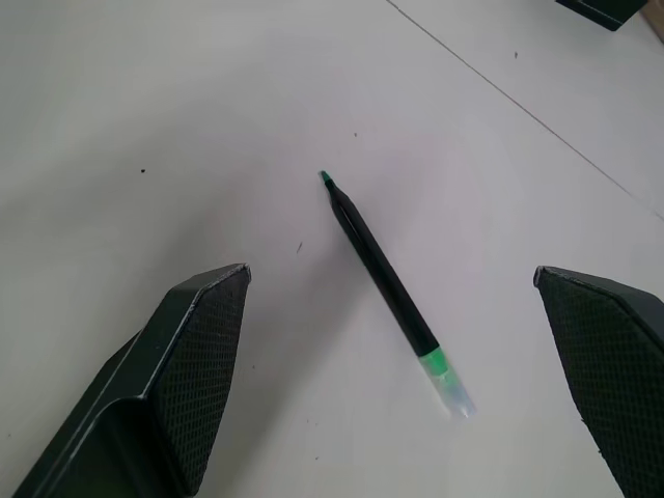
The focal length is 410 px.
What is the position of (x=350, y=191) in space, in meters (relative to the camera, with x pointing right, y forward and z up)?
(0.011, 0.192, 0.027)

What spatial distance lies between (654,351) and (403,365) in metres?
0.114

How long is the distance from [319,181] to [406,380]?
95mm

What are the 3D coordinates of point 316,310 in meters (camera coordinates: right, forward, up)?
(-0.004, 0.166, -0.025)

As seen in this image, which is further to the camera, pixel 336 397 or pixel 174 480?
pixel 336 397

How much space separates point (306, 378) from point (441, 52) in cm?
23.1

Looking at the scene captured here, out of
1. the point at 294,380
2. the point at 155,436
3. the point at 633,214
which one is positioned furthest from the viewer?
the point at 633,214

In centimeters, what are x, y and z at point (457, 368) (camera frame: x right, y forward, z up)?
(5.6, 17.5, -5.2)

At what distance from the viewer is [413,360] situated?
0.566 feet

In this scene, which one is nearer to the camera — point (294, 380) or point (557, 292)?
point (557, 292)

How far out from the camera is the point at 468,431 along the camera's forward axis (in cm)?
16.5

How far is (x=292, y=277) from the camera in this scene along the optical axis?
0.167 metres

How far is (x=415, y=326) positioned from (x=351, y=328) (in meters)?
0.028

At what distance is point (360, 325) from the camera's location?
171 mm

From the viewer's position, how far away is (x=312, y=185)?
188mm

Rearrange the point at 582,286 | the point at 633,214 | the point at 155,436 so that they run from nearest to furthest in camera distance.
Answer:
the point at 155,436, the point at 582,286, the point at 633,214

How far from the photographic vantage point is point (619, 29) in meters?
0.399

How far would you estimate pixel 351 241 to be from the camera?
0.183 meters

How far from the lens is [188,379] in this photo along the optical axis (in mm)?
66

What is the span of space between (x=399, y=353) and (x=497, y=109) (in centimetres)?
18.9

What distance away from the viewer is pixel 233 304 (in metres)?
0.090

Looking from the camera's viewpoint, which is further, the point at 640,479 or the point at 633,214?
the point at 633,214

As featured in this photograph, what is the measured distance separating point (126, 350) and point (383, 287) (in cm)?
12.6
